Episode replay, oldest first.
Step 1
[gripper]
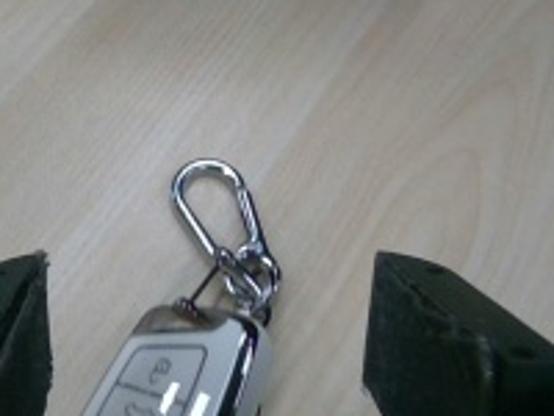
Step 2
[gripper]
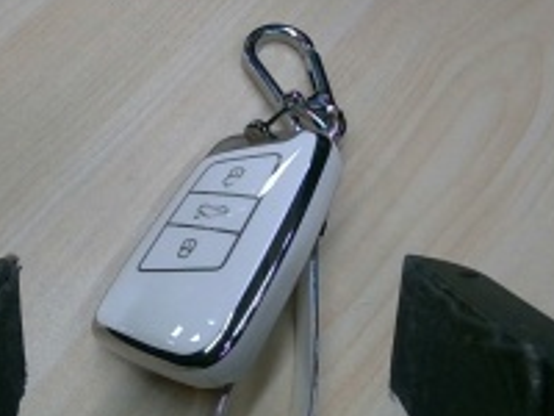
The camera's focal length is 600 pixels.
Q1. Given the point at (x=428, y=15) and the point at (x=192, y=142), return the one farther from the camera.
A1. I think the point at (x=428, y=15).

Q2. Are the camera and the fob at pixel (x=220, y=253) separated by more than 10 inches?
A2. no

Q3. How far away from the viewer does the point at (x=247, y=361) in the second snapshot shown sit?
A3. The depth is 5.0 inches.

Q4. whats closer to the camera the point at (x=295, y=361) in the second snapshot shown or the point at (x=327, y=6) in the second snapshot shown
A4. the point at (x=295, y=361) in the second snapshot shown

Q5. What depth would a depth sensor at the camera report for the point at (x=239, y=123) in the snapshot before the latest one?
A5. Estimated at 7.4 inches.

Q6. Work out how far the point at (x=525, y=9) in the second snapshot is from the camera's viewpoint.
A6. Roughly 8.6 inches.

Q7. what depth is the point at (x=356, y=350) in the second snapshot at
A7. 6.1 inches, roughly.

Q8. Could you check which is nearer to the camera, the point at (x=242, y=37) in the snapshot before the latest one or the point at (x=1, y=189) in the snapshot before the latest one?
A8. The point at (x=1, y=189) in the snapshot before the latest one, I think.

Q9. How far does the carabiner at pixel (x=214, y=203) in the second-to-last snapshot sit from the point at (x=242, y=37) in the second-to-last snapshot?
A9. I'd say 2.4 inches.

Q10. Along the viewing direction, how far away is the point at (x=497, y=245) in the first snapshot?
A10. It's about 7.4 inches away.

